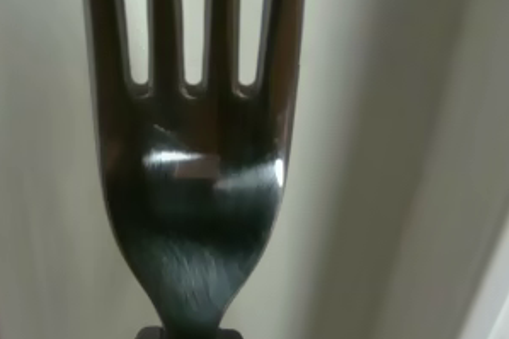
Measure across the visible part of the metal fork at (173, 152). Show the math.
Actual size ≈ 2.8 cm
Edges: (99, 152), (288, 152)
Size in the image = 288 - 99 = 189 px
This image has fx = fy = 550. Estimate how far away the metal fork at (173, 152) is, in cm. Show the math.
Distance from the camera = focal length × actual size / size in the image = 550 × 2.8 / 189 = 8.1 cm
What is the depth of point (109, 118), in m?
0.08
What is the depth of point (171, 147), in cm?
8.0
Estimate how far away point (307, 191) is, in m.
0.15
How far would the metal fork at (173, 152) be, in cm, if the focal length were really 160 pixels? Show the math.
Distance from the camera = focal length × actual size / size in the image = 160 × 2.8 / 189 = 2.4 cm
